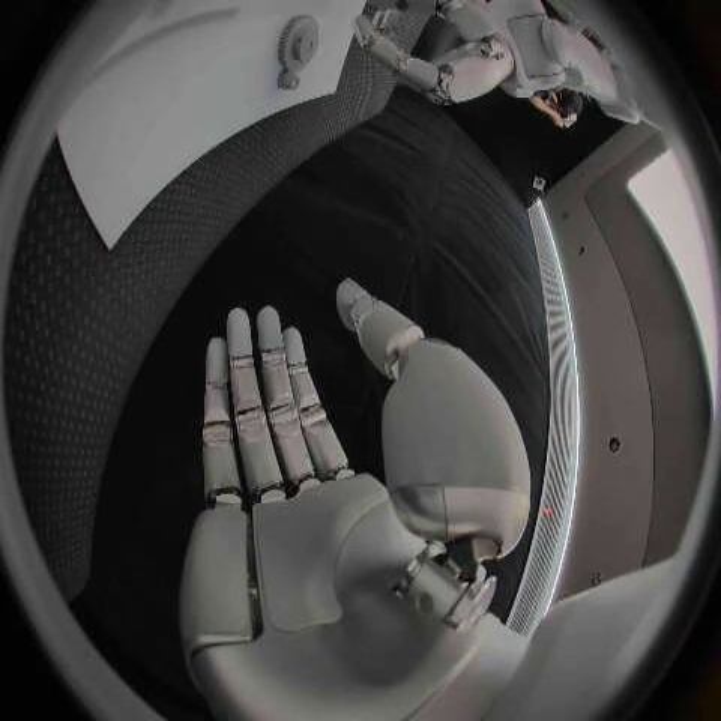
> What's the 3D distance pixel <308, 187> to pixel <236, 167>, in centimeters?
approx 15.8 cm
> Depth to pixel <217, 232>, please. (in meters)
0.215 m from the camera.
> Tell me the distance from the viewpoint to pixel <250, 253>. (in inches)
I'd estimate 10.1 in.
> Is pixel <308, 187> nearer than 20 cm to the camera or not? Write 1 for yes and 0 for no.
0
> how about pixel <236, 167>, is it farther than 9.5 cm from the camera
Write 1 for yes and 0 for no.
1
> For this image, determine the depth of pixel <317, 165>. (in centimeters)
That's 32.5 cm.
